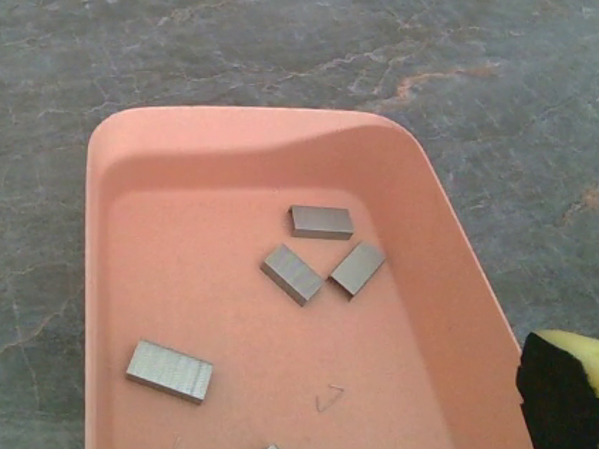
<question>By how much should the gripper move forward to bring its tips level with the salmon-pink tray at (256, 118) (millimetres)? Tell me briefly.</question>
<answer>139mm along the approach axis.</answer>
